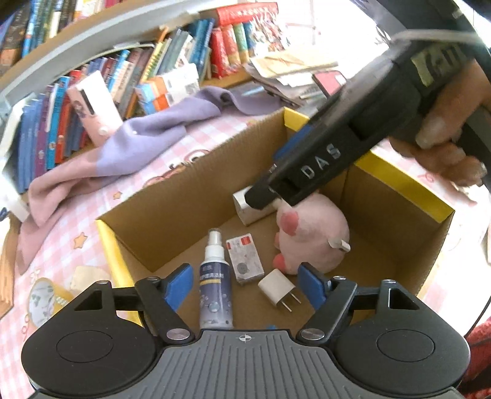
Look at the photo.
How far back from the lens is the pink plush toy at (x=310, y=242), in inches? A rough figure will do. 8 inches
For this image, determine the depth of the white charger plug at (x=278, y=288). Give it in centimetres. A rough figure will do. 22 centimetres
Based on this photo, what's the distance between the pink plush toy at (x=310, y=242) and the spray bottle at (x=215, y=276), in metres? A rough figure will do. 0.10 metres
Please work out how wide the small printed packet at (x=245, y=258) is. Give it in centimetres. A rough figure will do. 3 centimetres
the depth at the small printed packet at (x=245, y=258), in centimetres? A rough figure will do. 25 centimetres
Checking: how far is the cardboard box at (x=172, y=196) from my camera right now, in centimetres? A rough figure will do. 23 centimetres
